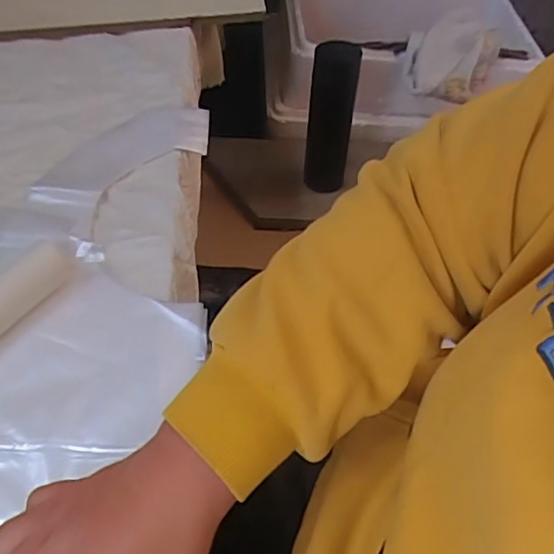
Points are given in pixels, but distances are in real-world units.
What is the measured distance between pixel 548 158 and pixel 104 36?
563 millimetres

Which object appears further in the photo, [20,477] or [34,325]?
[34,325]

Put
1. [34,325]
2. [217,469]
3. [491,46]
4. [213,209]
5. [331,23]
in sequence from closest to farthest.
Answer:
[217,469]
[34,325]
[213,209]
[491,46]
[331,23]

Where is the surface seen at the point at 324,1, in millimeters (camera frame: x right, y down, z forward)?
(85, -498, 1046)

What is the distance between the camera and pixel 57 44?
658 mm

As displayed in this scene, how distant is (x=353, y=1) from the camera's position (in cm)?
105.1

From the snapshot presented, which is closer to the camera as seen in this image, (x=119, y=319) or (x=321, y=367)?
(x=321, y=367)

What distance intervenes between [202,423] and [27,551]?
11.7 centimetres

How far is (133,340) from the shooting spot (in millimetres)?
428

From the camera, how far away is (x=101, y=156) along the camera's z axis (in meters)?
0.556

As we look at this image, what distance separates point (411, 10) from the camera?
109.1cm

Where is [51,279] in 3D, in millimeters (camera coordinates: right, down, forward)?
(-184, 2, 457)

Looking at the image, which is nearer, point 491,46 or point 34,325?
point 34,325

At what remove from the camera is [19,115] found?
590 millimetres

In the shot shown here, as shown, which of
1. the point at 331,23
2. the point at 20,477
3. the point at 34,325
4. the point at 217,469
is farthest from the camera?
the point at 331,23

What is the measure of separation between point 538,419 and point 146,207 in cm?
38.9

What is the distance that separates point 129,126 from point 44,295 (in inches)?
8.63

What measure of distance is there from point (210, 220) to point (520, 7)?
0.791 metres

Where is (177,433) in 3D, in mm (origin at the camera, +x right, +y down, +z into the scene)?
(-53, 84, 302)

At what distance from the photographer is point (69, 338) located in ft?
1.413

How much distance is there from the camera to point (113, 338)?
42.9 cm

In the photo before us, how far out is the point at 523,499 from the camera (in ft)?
0.668

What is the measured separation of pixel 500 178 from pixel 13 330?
35.9 centimetres
